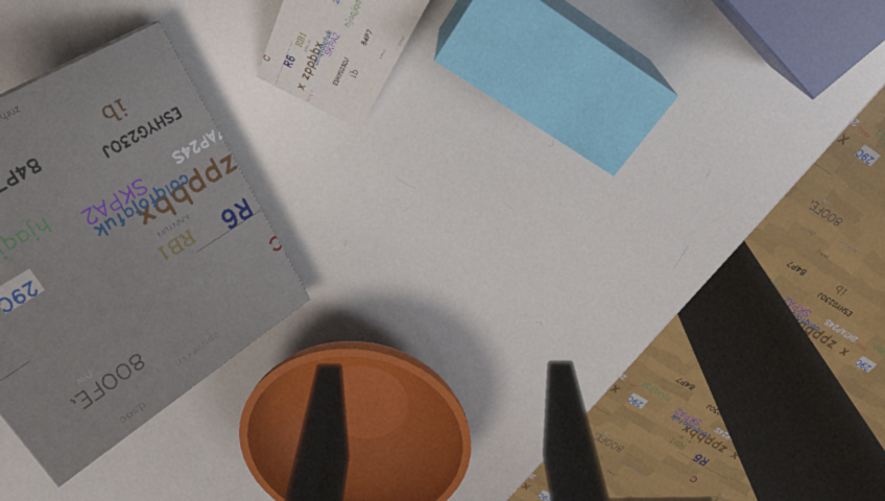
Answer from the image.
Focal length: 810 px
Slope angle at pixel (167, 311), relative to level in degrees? 44 degrees
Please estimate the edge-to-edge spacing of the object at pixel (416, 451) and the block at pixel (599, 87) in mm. 120 mm
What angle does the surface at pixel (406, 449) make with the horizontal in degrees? 36 degrees
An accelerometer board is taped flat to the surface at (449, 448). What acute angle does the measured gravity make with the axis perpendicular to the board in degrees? 55 degrees
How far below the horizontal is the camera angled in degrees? 63 degrees
